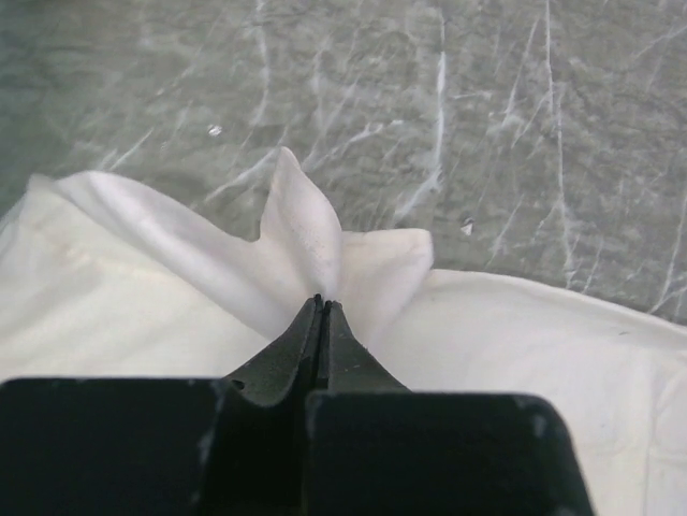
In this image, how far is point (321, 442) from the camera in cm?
3.1

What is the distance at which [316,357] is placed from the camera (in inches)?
3.72

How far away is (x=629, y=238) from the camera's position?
13.44 inches

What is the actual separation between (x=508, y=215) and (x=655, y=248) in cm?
15.2

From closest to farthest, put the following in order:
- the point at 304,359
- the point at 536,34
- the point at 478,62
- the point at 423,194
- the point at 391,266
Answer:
the point at 304,359 → the point at 391,266 → the point at 423,194 → the point at 478,62 → the point at 536,34

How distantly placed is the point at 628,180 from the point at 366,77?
0.239m

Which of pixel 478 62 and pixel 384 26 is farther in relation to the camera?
pixel 478 62

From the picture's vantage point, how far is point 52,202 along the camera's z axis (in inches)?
8.19

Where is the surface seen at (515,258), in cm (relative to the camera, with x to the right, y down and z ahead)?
(12.6, -0.2, 30.4)

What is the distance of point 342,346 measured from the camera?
9.9 cm

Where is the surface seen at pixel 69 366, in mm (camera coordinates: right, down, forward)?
(-132, 51, 201)

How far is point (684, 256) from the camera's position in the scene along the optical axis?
0.360 metres

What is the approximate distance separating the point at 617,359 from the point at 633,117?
205 millimetres

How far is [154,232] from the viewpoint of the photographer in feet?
0.661

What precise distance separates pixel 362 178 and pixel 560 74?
0.199 m

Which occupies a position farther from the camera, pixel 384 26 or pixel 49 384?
pixel 384 26

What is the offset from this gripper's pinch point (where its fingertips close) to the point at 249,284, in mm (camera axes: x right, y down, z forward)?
(-40, -6, 61)

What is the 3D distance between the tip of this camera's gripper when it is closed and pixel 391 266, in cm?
11.8

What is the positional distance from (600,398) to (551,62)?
264 millimetres

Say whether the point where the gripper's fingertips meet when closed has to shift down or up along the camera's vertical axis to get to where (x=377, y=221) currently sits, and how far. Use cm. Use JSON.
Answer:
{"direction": "up", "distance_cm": 4.3}

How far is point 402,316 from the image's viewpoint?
271 mm

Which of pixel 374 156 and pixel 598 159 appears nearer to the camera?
pixel 374 156

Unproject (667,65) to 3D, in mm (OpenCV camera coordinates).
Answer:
(293, -176, 375)

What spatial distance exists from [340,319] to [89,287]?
0.497 feet

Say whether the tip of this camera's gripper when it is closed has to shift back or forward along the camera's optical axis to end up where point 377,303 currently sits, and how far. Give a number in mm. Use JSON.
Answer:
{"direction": "forward", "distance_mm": 109}

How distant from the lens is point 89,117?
0.734 feet

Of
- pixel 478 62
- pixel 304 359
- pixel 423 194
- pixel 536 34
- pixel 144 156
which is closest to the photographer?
pixel 304 359
